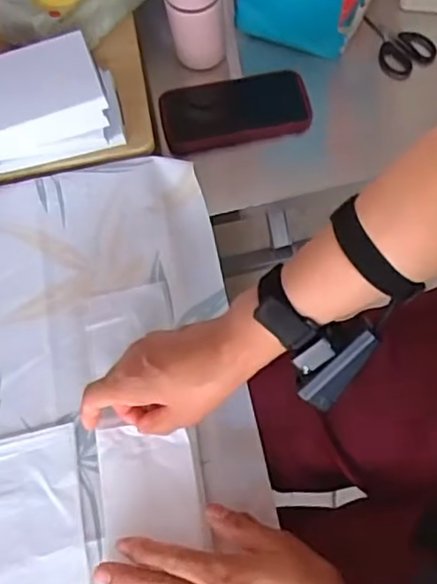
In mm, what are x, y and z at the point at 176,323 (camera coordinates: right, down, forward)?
(-38, 28, 586)

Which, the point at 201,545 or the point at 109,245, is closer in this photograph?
the point at 201,545

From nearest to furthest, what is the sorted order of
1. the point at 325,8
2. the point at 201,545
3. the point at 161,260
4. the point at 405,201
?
the point at 405,201
the point at 201,545
the point at 161,260
the point at 325,8

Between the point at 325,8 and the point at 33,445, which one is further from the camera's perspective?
the point at 325,8

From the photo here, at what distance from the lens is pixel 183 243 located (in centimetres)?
61.6

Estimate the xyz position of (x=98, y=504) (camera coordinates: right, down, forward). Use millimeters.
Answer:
(-95, 169, 531)

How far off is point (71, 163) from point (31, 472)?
309 mm

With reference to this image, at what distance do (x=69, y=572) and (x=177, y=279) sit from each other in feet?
0.834

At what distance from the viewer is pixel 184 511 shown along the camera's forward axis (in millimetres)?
519

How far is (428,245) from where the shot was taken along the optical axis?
380mm

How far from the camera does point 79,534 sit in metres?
0.525

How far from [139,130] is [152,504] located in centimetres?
37.1

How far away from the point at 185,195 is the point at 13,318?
20.0 cm

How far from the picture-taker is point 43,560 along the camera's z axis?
52.3 centimetres

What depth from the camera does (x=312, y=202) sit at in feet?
2.308

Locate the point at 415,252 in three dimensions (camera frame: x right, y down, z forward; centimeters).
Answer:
(12.5, -2.5, 38.5)

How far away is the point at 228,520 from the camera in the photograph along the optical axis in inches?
18.97

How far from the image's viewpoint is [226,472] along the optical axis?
21.00 inches

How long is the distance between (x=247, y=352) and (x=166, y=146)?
0.347 meters

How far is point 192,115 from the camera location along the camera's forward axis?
843 millimetres

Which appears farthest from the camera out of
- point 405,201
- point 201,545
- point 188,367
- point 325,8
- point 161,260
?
point 325,8

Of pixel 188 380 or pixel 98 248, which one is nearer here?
pixel 188 380

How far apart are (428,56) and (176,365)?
53.5 centimetres
